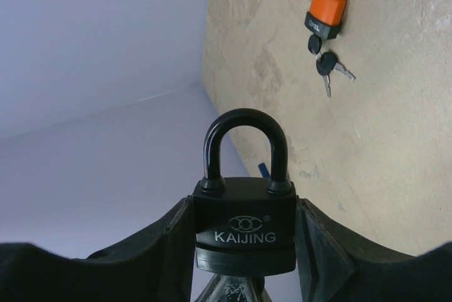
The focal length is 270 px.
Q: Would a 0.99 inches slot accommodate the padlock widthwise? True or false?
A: false
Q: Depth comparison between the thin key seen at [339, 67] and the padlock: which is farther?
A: the thin key
